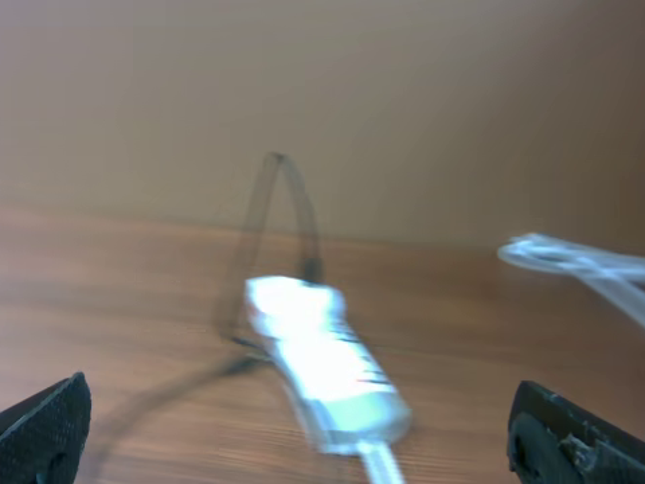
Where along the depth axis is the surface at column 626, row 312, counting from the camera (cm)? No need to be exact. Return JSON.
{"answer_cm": 52}
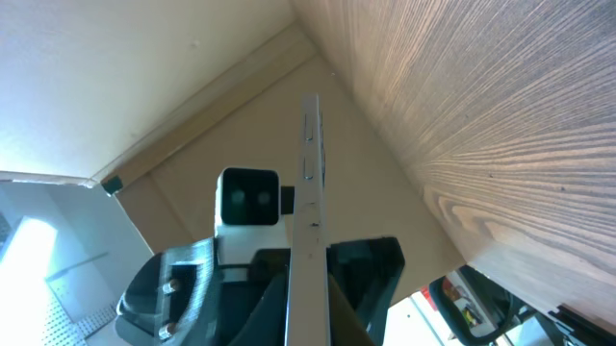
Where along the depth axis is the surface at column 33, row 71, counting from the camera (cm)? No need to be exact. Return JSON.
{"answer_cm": 53}
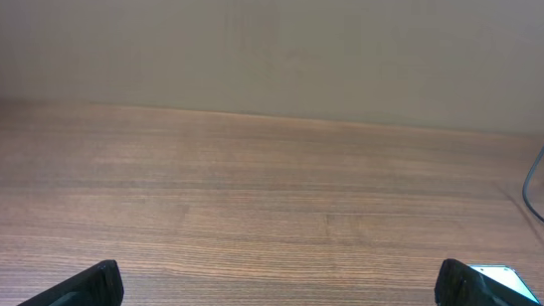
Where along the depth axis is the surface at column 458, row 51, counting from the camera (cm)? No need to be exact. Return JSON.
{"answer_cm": 57}
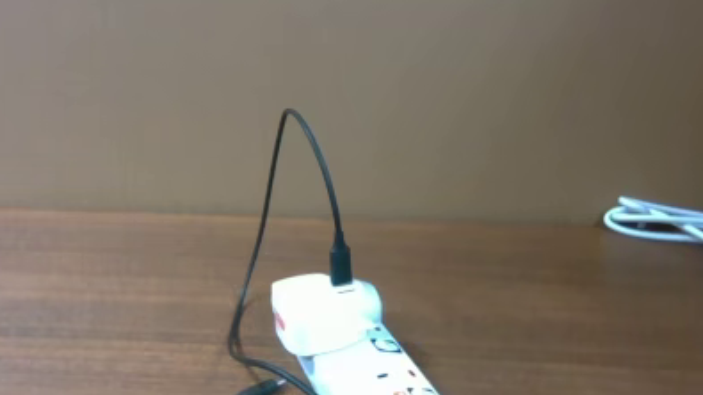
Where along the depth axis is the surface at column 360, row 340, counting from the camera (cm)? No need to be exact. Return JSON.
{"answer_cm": 38}
